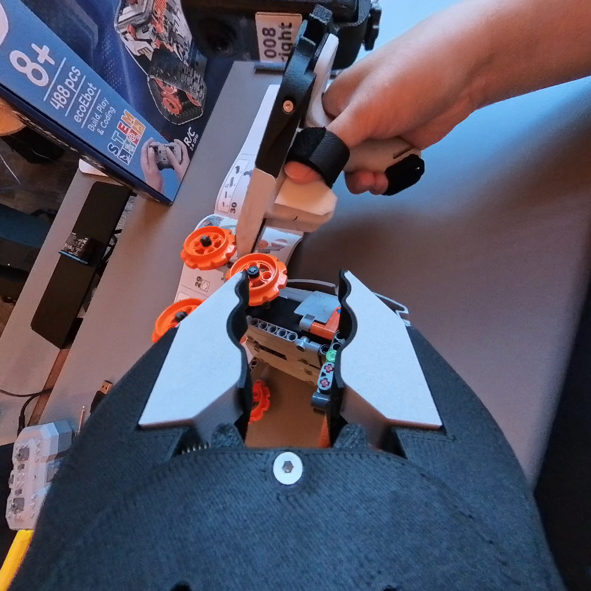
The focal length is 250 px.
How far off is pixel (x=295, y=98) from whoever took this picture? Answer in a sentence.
Along the camera's viewing axis, pixel (x=295, y=98) is 0.137 metres out.
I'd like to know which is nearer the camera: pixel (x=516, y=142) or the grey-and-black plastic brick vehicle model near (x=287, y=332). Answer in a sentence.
In the comparison between pixel (x=516, y=142) and the grey-and-black plastic brick vehicle model near (x=287, y=332), the closer to the camera is the grey-and-black plastic brick vehicle model near (x=287, y=332).
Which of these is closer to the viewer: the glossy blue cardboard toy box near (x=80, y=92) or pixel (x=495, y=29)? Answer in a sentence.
Measured from the camera, the closer of the glossy blue cardboard toy box near (x=80, y=92) and pixel (x=495, y=29) is pixel (x=495, y=29).
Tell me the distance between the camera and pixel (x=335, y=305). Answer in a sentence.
From the viewpoint of this photo, pixel (x=335, y=305) is 0.167 metres away.
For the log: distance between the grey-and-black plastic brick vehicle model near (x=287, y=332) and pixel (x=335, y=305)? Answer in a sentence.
The direct distance between the grey-and-black plastic brick vehicle model near (x=287, y=332) and pixel (x=335, y=305) works out to 0.037 metres.
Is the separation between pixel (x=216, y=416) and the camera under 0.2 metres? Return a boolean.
True
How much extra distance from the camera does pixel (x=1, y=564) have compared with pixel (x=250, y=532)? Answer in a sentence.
Relative to pixel (x=250, y=532), pixel (x=1, y=564) is further back by 0.226 metres.
